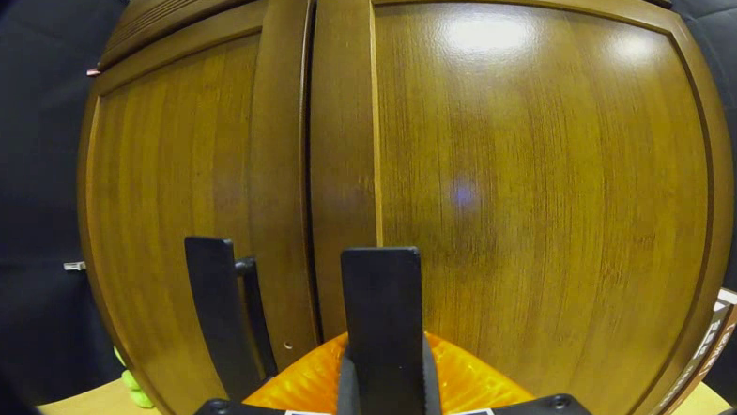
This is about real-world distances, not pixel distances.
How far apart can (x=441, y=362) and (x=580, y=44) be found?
7.85 inches

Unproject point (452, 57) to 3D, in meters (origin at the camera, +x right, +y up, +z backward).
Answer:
(0.044, 0.089, -0.136)

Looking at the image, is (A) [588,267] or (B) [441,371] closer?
(B) [441,371]

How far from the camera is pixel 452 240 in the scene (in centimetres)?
14.2

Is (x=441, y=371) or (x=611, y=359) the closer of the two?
(x=441, y=371)

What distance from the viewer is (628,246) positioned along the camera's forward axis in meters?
0.119

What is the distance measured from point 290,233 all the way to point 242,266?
34 millimetres

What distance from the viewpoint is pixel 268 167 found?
16.0 cm

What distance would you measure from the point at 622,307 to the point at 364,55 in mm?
222

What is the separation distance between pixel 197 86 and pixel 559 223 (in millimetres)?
248

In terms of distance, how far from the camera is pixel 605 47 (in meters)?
0.112

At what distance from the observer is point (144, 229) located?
0.190 meters

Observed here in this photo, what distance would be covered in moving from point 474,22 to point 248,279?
209mm

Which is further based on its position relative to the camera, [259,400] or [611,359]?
[611,359]

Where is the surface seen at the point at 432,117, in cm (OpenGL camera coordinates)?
(3.1, 5.0, -14.0)

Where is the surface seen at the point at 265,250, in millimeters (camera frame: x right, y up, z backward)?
(-59, -28, -162)

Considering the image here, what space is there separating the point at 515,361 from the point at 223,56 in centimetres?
29.1

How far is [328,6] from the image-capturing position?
14.7 centimetres

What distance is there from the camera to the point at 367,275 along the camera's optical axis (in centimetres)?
10.8

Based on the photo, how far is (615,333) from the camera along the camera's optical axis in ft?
0.399

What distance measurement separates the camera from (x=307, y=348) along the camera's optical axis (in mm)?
159
